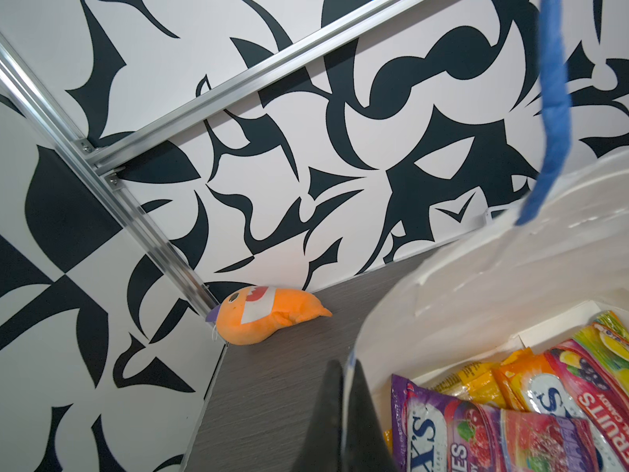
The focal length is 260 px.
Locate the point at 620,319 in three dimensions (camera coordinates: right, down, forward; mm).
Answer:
(291, 75, 222)

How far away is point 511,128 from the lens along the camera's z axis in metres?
0.451

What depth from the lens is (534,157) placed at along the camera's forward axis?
470 mm

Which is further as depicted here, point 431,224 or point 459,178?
point 431,224

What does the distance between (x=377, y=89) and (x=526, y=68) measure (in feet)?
0.851

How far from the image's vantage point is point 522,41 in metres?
0.390

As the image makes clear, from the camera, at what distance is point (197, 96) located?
0.457 metres

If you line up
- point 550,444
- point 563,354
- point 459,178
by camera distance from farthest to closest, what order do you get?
point 459,178 → point 563,354 → point 550,444

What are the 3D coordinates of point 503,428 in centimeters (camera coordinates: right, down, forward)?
(16.0, 15.2, 21.2)

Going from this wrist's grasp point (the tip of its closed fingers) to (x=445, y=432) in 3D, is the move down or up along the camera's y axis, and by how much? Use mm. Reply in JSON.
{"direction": "down", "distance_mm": 113}

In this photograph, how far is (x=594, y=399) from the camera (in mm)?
202

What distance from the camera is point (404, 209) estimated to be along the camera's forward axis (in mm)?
535

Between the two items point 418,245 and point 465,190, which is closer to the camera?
point 465,190

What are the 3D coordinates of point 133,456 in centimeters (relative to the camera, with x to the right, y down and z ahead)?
(-27.1, 31.2, 44.3)

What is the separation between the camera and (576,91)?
1.362 ft

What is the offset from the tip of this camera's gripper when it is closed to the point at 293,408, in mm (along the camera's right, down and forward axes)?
(-38, 194, 315)

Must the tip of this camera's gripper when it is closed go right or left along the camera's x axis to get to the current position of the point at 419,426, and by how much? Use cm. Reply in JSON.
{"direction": "right", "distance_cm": 8.5}

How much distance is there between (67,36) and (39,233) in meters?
0.278

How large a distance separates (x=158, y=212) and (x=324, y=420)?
595 mm

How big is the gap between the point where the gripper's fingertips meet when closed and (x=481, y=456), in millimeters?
208

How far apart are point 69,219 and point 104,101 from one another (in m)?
0.190

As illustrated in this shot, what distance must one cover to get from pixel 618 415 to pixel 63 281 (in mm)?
665

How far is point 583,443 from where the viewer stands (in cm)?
19.2

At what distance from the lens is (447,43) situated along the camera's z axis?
40.0 cm

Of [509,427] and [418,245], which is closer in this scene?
[509,427]

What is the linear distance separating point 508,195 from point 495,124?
14.4cm

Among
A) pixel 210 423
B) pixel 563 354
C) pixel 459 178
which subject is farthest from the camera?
pixel 459 178
